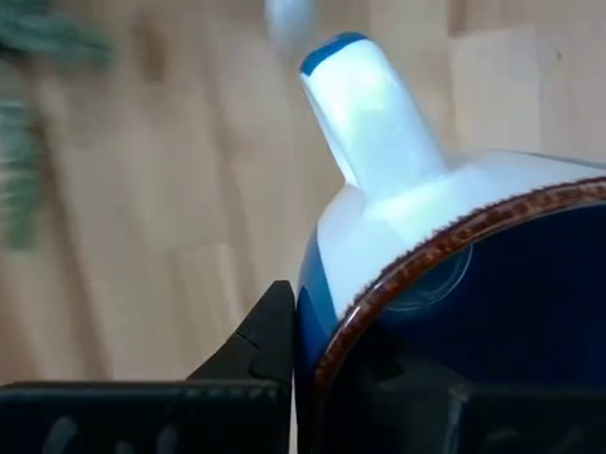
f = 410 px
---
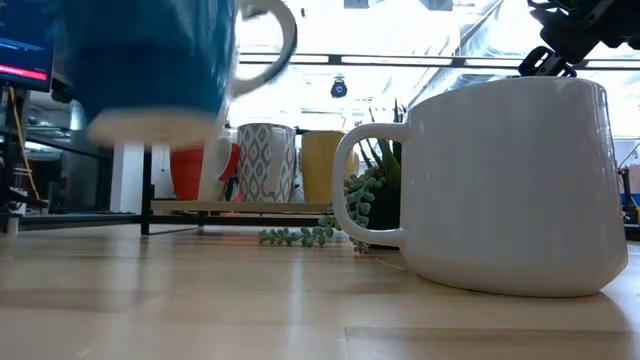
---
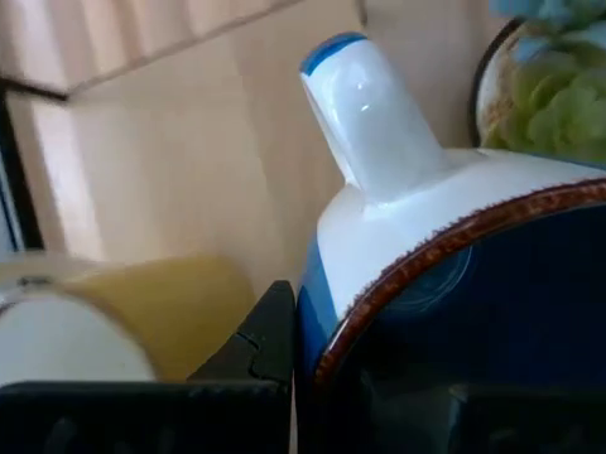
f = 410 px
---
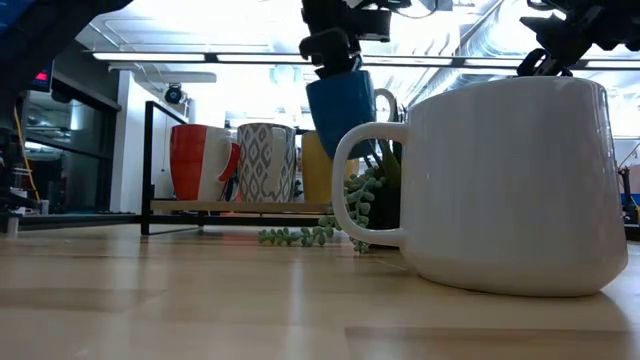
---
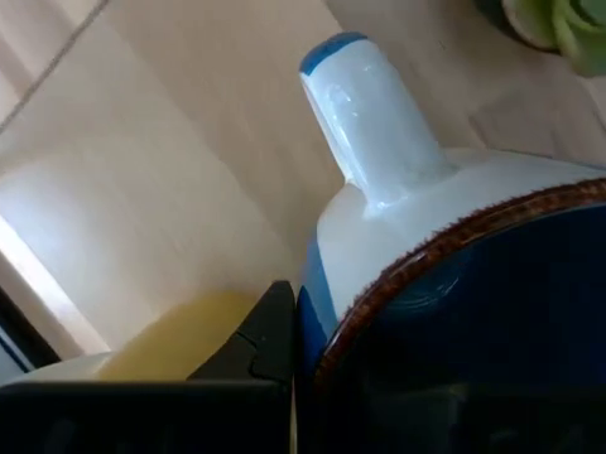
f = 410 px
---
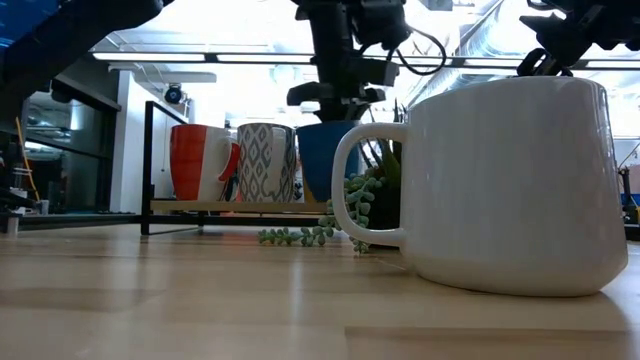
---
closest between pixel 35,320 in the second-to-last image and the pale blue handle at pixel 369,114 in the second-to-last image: The pale blue handle at pixel 369,114 in the second-to-last image.
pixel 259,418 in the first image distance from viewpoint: 1.4 inches.
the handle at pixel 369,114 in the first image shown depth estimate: 3.1 inches.
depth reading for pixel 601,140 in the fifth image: 7.2 inches.
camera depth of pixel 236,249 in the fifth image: 7.2 inches.
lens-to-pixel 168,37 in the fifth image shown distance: 6.2 inches.
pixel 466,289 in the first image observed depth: 4.7 inches.
